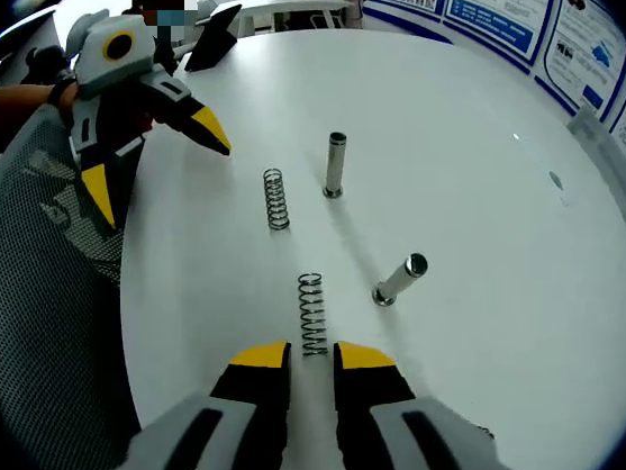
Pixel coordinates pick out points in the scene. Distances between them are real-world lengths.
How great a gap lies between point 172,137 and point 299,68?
0.240 meters

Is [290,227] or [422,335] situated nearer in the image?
[422,335]

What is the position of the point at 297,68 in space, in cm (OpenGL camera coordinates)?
(-2.7, 28.3, -33.1)

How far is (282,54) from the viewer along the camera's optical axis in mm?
374

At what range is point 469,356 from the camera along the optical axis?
5.05 inches

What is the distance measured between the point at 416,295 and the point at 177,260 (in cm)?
18.2

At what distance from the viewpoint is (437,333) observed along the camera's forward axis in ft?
0.456

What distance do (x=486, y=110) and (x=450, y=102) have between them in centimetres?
9.2

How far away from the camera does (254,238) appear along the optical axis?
0.571ft

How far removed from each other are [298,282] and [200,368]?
9.1cm

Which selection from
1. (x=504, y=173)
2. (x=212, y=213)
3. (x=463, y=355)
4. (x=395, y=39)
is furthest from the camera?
(x=395, y=39)

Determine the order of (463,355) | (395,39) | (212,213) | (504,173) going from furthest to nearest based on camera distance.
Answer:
(395,39) > (504,173) > (212,213) > (463,355)

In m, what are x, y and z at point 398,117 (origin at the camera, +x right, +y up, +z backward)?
(0.107, 0.146, -0.257)

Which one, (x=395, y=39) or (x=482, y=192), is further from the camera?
(x=395, y=39)

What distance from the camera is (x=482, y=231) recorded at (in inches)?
7.05

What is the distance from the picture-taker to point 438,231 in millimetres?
179

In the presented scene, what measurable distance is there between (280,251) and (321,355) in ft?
0.256

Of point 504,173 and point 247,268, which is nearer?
point 247,268

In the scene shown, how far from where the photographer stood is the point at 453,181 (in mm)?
207

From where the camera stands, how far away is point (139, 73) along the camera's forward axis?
0.133m

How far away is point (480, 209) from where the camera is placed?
191mm

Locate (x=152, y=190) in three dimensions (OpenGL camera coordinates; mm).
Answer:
(-165, 45, -200)

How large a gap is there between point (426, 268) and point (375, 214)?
0.090 metres
